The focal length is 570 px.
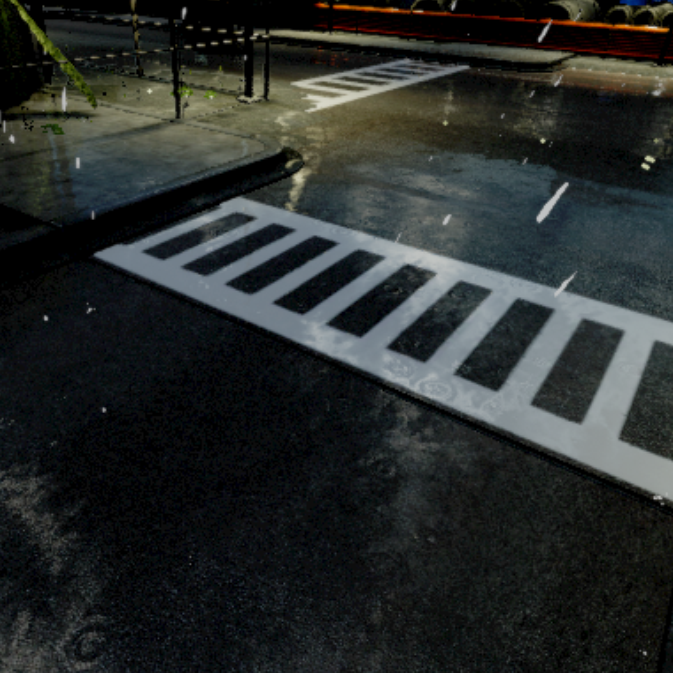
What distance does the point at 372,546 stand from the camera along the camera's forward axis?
12.0 feet

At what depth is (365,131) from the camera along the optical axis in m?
13.1

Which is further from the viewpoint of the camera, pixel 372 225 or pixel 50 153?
pixel 50 153

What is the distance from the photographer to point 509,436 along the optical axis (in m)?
4.67

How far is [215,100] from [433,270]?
10216mm

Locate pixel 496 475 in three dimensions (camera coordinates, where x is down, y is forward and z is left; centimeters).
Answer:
(103, 429, -116)

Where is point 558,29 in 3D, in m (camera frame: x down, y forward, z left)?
(-13.15, 25.76, -9.36)

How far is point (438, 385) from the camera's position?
518 centimetres

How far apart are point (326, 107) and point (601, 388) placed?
478 inches

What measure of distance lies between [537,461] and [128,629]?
3.11 metres

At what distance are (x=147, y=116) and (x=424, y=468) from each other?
10.9 m

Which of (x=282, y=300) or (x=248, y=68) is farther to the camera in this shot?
(x=248, y=68)

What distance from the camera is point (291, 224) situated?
817 centimetres

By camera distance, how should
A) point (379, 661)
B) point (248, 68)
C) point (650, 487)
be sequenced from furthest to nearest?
point (248, 68) → point (650, 487) → point (379, 661)

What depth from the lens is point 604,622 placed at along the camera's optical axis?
11.1 feet

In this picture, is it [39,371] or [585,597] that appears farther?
[39,371]

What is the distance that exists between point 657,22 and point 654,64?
425 cm

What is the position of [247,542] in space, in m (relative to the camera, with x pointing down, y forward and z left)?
(1.33, 3.57, 0.59)

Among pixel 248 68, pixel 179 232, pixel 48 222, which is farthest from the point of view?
pixel 248 68

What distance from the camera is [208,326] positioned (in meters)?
5.69

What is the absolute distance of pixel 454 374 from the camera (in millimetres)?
5336

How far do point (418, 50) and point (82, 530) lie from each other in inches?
988

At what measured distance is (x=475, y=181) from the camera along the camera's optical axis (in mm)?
10391
